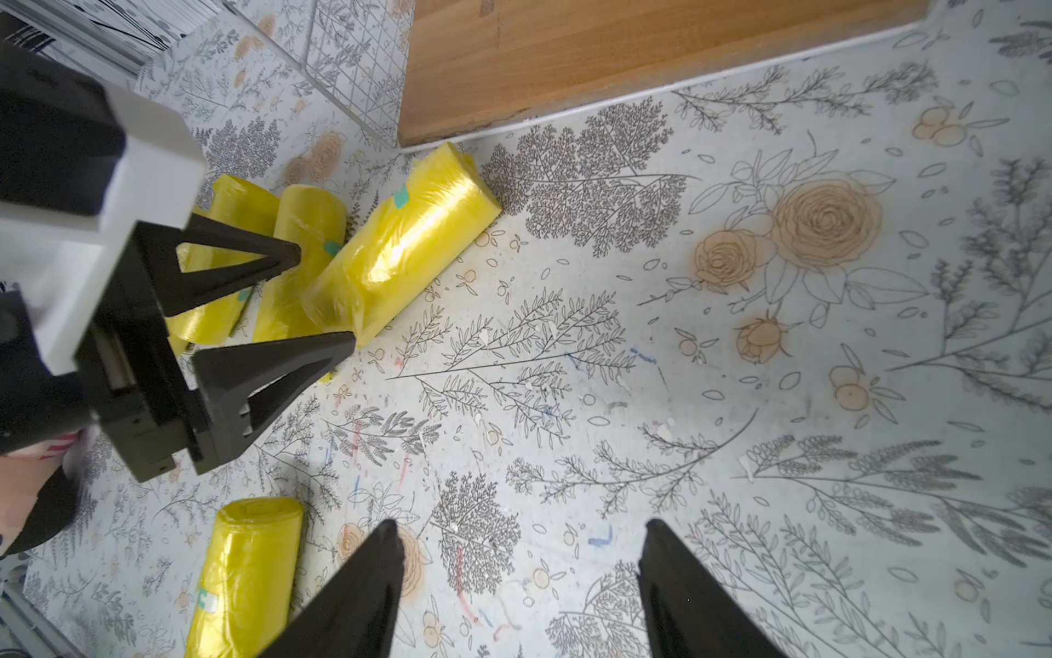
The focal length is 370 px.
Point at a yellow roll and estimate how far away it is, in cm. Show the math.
Location: (425, 225)
Endpoints: (320, 326), (475, 171)
Apparent size = √((475 - 320)² + (326 - 171)²) = 219 px
Physical size ≈ 13.1 cm
Depth = focal length · physical size / apparent size = 370 · 13.1 / 219 = 22.1 cm
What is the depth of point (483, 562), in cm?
20.9
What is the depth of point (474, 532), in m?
0.214
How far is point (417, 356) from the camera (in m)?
0.252
